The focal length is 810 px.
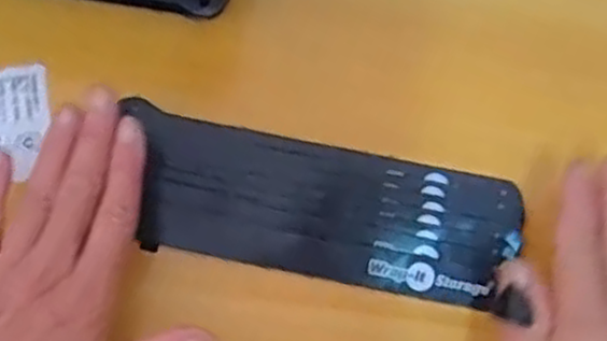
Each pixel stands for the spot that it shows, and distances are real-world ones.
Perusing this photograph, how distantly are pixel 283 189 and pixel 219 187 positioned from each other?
31 millimetres

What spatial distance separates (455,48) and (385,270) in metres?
0.13

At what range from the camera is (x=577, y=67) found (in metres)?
0.42

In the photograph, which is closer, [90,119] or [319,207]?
[90,119]

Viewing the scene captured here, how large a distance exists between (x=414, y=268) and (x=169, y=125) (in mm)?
135

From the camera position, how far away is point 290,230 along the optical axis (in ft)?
1.27

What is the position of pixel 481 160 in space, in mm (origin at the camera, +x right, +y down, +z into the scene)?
(88, -5, 405)

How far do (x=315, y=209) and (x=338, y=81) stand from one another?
8.2 centimetres

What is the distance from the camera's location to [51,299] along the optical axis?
32.3cm

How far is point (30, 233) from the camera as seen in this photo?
1.102 ft

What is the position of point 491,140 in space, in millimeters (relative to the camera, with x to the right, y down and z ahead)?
(94, -15, 409)

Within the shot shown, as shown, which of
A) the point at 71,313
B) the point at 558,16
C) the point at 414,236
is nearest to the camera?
the point at 71,313

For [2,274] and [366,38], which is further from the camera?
[366,38]

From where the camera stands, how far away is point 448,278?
1.239ft

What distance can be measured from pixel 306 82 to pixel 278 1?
0.168ft

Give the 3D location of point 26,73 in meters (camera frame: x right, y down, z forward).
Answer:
(-0.136, -0.047, 0.399)

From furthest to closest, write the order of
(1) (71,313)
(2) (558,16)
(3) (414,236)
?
(2) (558,16)
(3) (414,236)
(1) (71,313)

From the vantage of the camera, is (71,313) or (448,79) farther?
(448,79)

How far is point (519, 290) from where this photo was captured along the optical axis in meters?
0.33

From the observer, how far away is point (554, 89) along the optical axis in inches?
16.33

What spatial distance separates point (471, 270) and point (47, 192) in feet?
0.63

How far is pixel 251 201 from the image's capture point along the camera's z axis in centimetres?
39.1

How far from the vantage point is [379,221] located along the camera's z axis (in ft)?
1.26
